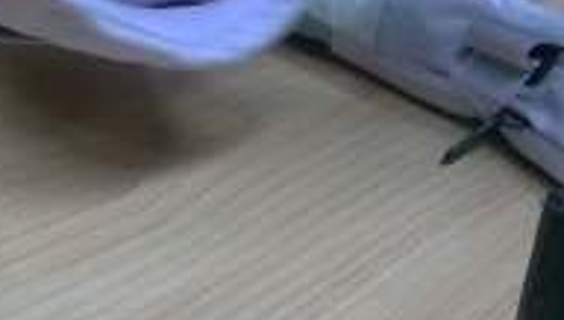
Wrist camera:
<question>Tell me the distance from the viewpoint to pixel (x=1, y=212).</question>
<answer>The depth is 18.6 centimetres.</answer>
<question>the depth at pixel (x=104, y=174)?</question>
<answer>Approximately 21.3 centimetres.</answer>
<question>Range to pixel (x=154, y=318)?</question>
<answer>16.4 centimetres.</answer>
